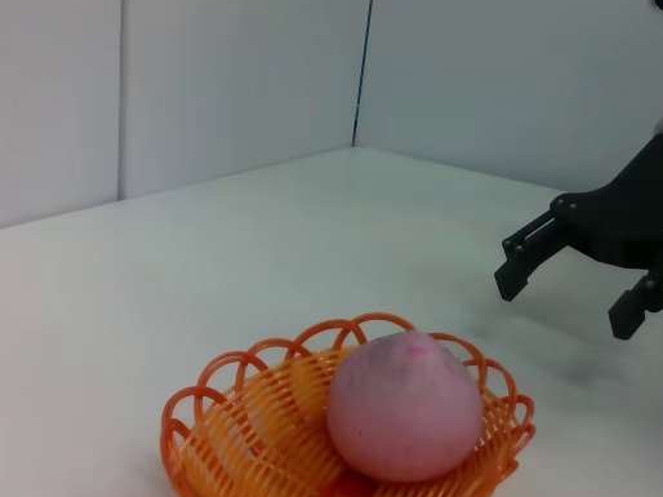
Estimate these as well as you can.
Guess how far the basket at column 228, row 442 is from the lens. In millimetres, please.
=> 310mm.
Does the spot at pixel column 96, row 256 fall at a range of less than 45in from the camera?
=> Yep.
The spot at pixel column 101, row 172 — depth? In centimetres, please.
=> 59.2cm.
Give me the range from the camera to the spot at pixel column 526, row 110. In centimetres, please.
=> 79.9cm.
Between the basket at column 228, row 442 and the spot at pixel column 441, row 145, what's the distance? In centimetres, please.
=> 59.4cm.
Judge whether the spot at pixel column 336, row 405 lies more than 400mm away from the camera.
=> Nope.
